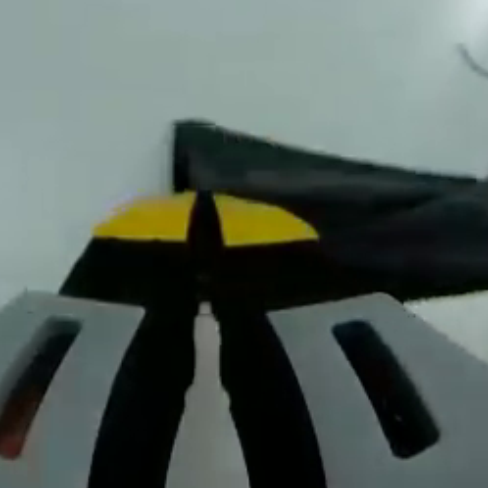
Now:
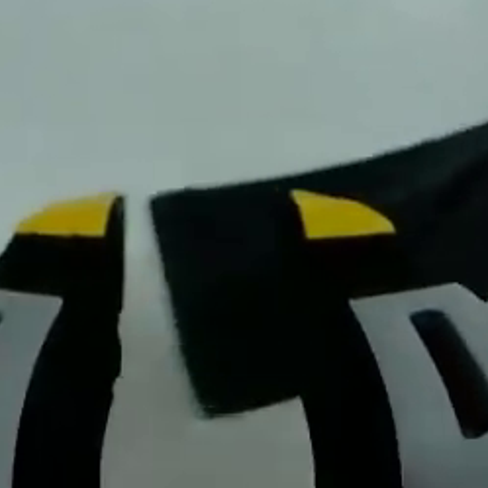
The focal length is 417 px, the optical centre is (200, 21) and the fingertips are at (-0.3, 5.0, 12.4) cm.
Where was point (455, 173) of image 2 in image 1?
[388, 195]
